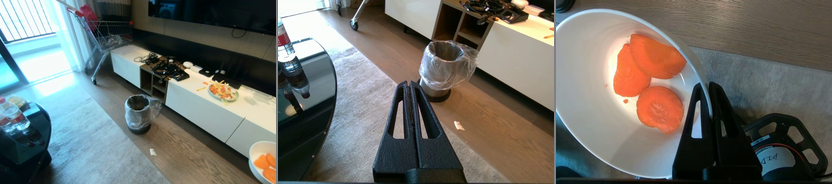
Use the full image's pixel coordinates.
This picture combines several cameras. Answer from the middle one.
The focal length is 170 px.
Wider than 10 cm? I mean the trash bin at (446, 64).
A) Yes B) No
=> A)
